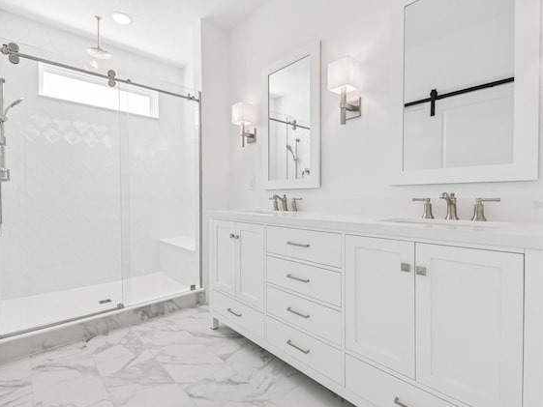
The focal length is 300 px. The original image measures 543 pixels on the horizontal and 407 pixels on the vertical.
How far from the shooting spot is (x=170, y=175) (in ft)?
9.37

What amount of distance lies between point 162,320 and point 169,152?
1.53 m

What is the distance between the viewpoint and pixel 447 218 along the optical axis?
147 centimetres

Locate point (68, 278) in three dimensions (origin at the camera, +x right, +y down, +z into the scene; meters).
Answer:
(-1.70, 0.63, 2.42)

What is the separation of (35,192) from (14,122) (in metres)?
0.55

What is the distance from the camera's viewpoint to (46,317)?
6.71ft

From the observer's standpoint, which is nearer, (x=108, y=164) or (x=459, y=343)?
(x=459, y=343)

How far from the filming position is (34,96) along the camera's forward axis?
7.29 feet

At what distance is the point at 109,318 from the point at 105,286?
15.6 inches

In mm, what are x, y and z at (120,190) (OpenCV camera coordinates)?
(-1335, -110, 2579)

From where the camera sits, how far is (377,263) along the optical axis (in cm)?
122

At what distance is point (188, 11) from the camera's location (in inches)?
103

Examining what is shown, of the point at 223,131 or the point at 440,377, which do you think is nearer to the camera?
the point at 440,377

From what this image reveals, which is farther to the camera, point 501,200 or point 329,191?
point 329,191

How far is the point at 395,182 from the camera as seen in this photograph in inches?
66.6

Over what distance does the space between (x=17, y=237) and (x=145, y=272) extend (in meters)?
0.99

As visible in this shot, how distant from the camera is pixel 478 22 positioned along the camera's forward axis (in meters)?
1.43

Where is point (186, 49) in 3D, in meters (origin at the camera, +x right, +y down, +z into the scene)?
(-0.98, -1.76, 3.39)

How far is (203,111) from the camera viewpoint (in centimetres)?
282

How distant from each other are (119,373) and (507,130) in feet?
7.55

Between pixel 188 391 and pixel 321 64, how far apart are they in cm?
216

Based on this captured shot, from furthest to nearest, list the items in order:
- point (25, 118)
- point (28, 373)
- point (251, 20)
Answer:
point (251, 20) > point (25, 118) > point (28, 373)

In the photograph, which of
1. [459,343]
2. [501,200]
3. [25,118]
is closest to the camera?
[459,343]
